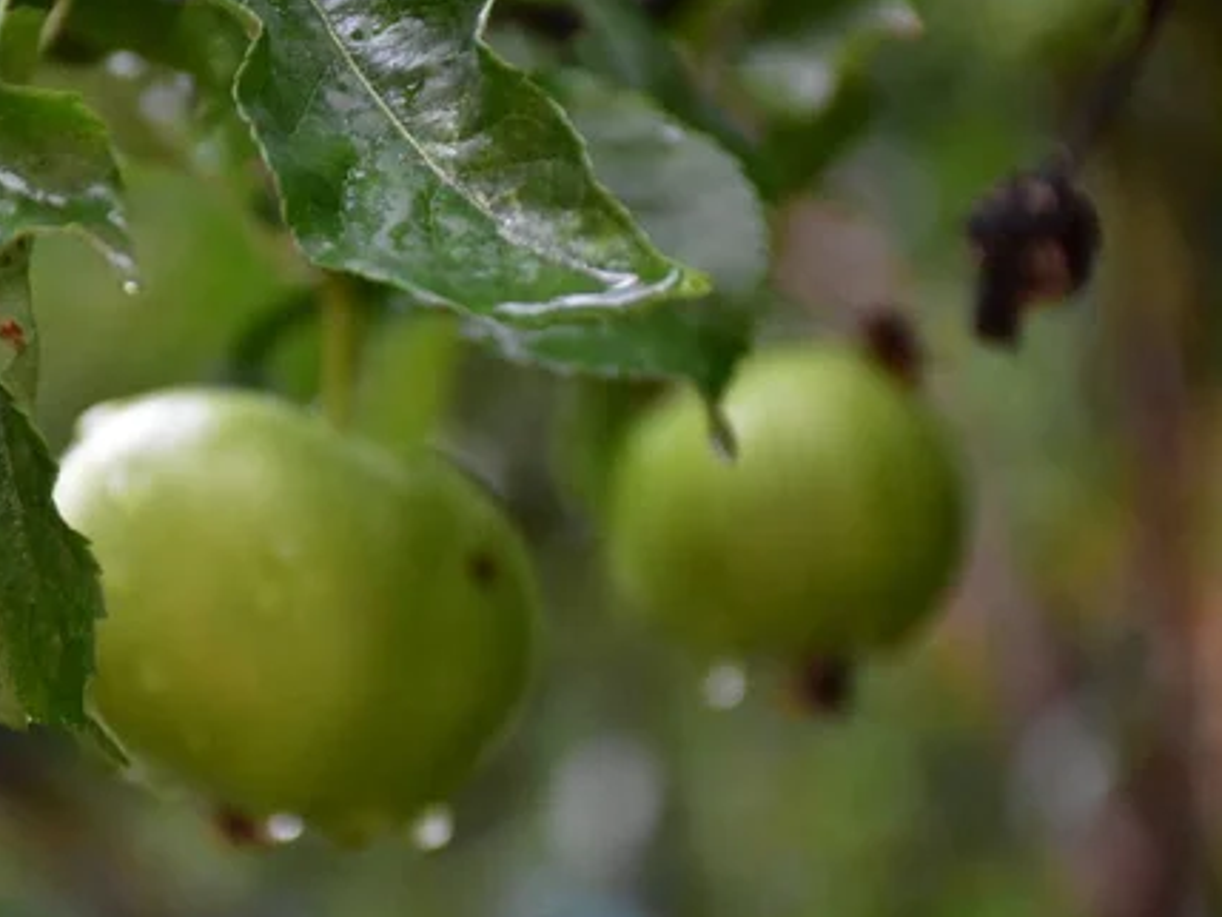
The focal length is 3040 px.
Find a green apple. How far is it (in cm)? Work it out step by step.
Pixel: (294, 610)
Opposite edges: (72, 445), (488, 747)
Apparent size = sqrt((488 - 72)**2 + (747 - 445)**2) = 514 px
Real size ~ 5.2 cm
Distance = focal length * real size / apparent size = 3040 * 5.2 / 514 = 30.8 cm
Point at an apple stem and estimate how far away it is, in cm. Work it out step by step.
Pixel: (337, 348)
Opposite edges: (334, 274), (340, 425)
Apparent size = sqrt((340 - 334)**2 + (425 - 274)**2) = 151 px
Real size ~ 1.7 cm
Distance = focal length * real size / apparent size = 3040 * 1.7 / 151 = 34.2 cm
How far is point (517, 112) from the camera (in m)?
0.234
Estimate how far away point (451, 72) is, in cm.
23.7
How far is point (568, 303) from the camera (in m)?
0.226
